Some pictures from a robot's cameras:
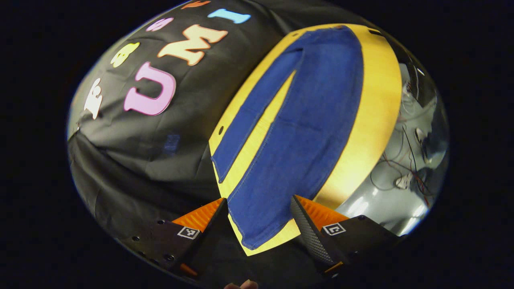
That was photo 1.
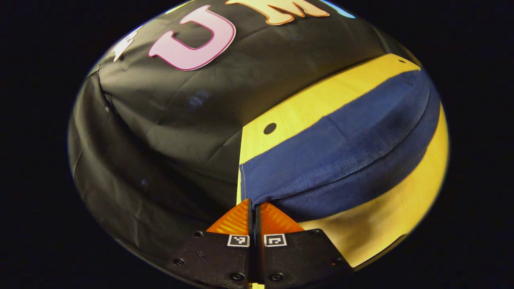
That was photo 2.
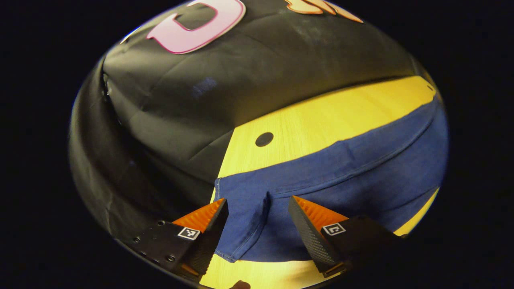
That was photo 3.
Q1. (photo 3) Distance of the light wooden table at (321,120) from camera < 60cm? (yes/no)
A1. Yes

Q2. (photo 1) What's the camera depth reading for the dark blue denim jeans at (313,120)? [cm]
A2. 24.8

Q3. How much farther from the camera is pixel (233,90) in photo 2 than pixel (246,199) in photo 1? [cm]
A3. 15.0

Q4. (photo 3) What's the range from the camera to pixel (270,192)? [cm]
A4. 22.1

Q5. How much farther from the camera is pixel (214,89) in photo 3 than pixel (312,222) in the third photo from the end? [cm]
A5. 30.3

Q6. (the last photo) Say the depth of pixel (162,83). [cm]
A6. 32.7

